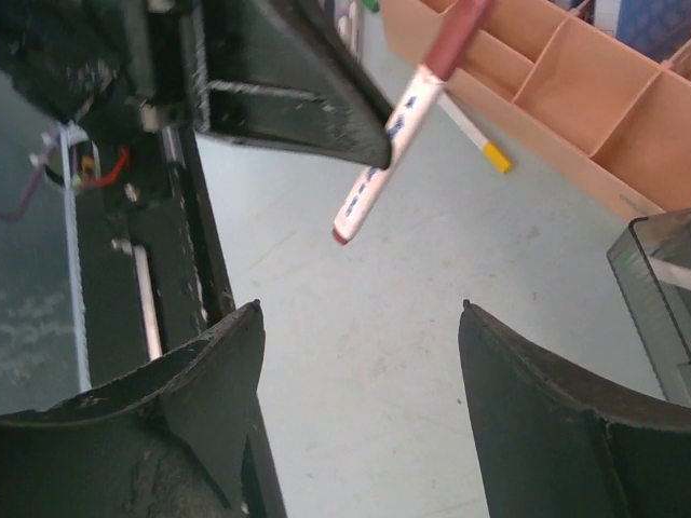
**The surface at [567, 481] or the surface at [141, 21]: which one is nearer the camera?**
the surface at [567, 481]

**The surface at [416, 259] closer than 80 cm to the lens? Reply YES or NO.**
YES

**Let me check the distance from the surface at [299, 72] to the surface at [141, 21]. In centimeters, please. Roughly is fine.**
6 cm

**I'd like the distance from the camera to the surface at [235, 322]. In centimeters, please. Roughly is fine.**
12 cm

